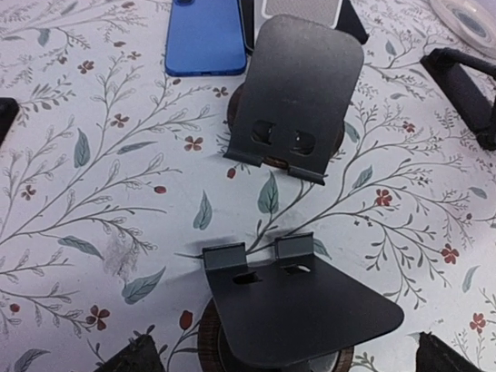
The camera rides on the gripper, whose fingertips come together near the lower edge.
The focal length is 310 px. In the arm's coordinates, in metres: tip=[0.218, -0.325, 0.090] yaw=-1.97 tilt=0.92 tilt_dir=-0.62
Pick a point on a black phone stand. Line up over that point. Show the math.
Black phone stand: pixel (292, 312)
Where the gripper would land: (288, 356)
Gap right in the picture: about 0.007 m
Gap up in the picture: about 0.017 m
Picture right, in the arm's axes = (cos(yaw), sin(yaw)) = (cos(-1.97), sin(-1.97)) = (-0.389, -0.921)
Picture up, in the arm's axes = (-sin(yaw), cos(yaw)) = (0.921, -0.389)
Move = gap right * picture right + gap up * picture up = 0.007 * (-0.389, -0.921) + 0.017 * (0.921, -0.389) = (0.013, -0.013) m
Target = tip + move = (0.218, -0.325) + (0.013, -0.013) = (0.231, -0.338) m
Distance to move = sqrt(0.013^2 + (-0.013)^2) = 0.018 m
Already lined up (within 0.02 m)? 0.018 < 0.02, so yes
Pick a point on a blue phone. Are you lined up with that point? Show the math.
Blue phone: pixel (205, 45)
Where the gripper would land: (288, 356)
Gap right in the picture: about -0.054 m
Gap up in the picture: about 0.237 m
Picture right, in the arm's axes = (cos(yaw), sin(yaw)) = (cos(-1.97), sin(-1.97)) = (-0.389, -0.921)
Picture up, in the arm's axes = (-sin(yaw), cos(yaw)) = (0.921, -0.389)
Move = gap right * picture right + gap up * picture up = -0.054 * (-0.389, -0.921) + 0.237 * (0.921, -0.389) = (0.239, -0.042) m
Target = tip + move = (0.218, -0.325) + (0.239, -0.042) = (0.457, -0.367) m
Distance to move = sqrt(0.239^2 + (-0.042)^2) = 0.243 m
Lined up (within 0.02 m)? 0.243 >= 0.02, so no
